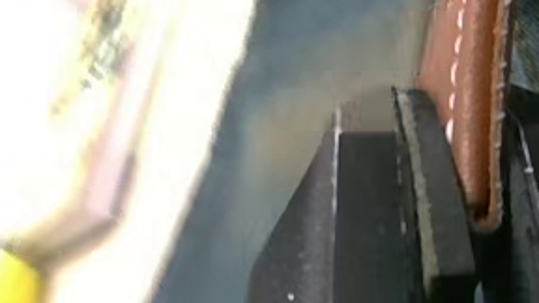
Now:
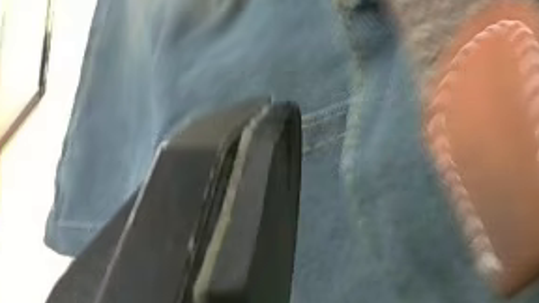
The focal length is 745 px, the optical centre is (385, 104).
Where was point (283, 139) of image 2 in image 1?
on the gripper
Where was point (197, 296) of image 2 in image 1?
on the gripper
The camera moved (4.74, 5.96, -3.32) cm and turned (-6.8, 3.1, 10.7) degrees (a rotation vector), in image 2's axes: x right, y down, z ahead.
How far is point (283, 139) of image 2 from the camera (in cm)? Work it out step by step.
Same point in image 1: it moves with the camera, so can't triangulate
Depth ≈ 8.0 cm
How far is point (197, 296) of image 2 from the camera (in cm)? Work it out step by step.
Same point in image 1: it moves with the camera, so can't triangulate
Depth ≈ 5.8 cm
